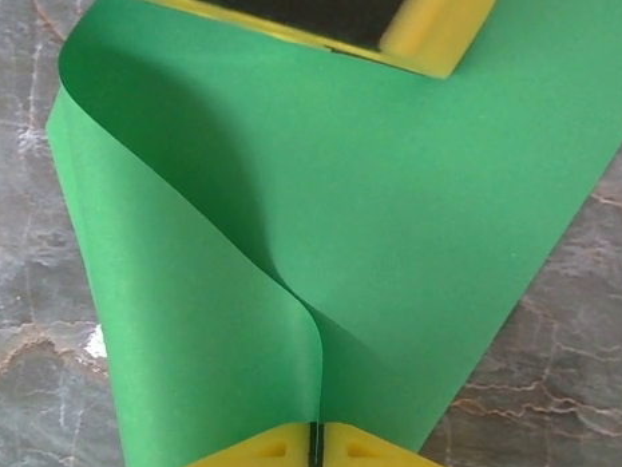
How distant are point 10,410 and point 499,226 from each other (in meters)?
0.107

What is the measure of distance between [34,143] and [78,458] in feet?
0.218

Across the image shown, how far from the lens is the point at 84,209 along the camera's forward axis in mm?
97

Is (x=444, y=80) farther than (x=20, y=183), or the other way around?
(x=20, y=183)

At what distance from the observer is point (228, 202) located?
9.5 centimetres

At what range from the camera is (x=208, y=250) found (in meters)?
0.093

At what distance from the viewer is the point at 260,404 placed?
0.093 meters

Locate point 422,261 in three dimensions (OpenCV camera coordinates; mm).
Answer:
(19, 5, 88)

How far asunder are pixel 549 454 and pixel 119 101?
9.9cm

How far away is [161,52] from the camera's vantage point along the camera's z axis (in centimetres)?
9.6

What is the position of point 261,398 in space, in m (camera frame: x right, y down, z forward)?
(-0.009, 0.029, 0.092)

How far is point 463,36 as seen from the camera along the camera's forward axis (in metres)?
0.074

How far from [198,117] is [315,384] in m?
0.052

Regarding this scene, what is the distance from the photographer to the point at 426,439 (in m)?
0.092

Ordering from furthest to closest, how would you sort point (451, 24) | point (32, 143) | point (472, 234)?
point (32, 143)
point (472, 234)
point (451, 24)

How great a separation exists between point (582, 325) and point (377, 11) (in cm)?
6.4

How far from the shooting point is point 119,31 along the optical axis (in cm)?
9.7

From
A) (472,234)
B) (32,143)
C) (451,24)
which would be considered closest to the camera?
(451,24)

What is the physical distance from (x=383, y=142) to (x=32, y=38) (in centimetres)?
7.8

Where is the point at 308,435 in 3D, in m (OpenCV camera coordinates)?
(0.000, 0.032, 0.082)

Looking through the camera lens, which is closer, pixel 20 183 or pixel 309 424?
pixel 309 424

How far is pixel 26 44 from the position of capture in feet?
0.364

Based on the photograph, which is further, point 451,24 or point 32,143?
point 32,143
